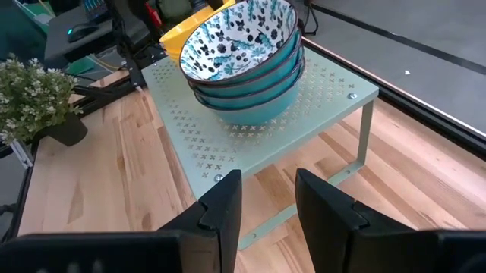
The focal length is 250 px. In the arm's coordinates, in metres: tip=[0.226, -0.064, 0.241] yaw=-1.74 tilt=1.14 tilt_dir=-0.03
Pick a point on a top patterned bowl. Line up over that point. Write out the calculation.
Top patterned bowl: pixel (237, 45)
Where the gripper would land: below the image
Error right in the image: about -0.032 m
Error up in the image: about 0.208 m
Image right, in the arm's axes = (cos(yaw), sin(yaw)) = (cos(-1.74), sin(-1.74)) = (-0.168, -0.986)
Image up, in the arm's axes = (-sin(yaw), cos(yaw)) = (0.986, -0.168)
Move = error right * image right + error up * image up = -0.032 * (-0.168, -0.986) + 0.208 * (0.986, -0.168) = (0.210, -0.003) m
New position = tip + move = (0.226, -0.064) + (0.210, -0.003) = (0.436, -0.067) m
Length of the move = sqrt(0.210^2 + (-0.003)^2) = 0.210 m
Lined up before moving (within 0.02 m)? 0.210 >= 0.02, so no
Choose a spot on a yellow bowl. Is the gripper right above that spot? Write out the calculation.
Yellow bowl: pixel (175, 38)
Where the gripper would land: below the image
Error right in the image: about -0.131 m
Error up in the image: about 0.291 m
Image right, in the arm's axes = (cos(yaw), sin(yaw)) = (cos(-1.74), sin(-1.74)) = (-0.168, -0.986)
Image up, in the arm's axes = (-sin(yaw), cos(yaw)) = (0.986, -0.168)
Move = error right * image right + error up * image up = -0.131 * (-0.168, -0.986) + 0.291 * (0.986, -0.168) = (0.309, 0.080) m
New position = tip + move = (0.226, -0.064) + (0.309, 0.080) = (0.535, 0.016) m
Length of the move = sqrt(0.309^2 + 0.080^2) = 0.319 m
Lined up (within 0.02 m)? 0.319 >= 0.02, so no
